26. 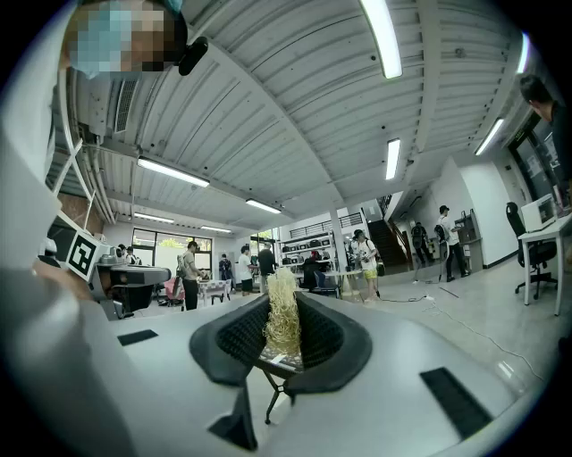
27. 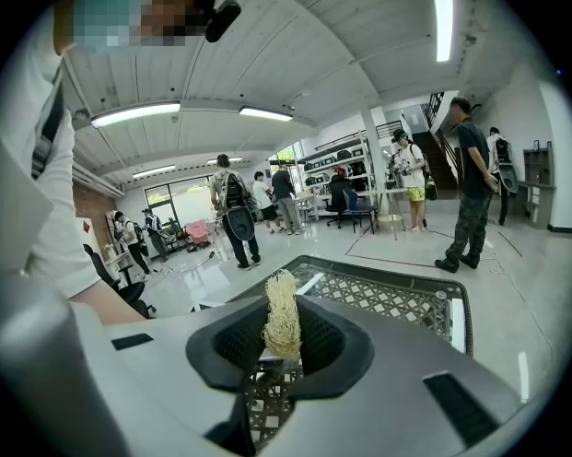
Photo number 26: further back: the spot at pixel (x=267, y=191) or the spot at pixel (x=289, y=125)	The spot at pixel (x=267, y=191).
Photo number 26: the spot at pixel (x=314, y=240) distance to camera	4.00 meters.
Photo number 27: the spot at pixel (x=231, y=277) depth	1.90 meters.
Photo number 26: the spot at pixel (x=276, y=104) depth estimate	1.16 meters.
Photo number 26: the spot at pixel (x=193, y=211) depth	3.58 meters.
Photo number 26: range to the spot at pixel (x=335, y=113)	1.43 meters.
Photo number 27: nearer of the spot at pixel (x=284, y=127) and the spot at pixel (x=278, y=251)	The spot at pixel (x=278, y=251).
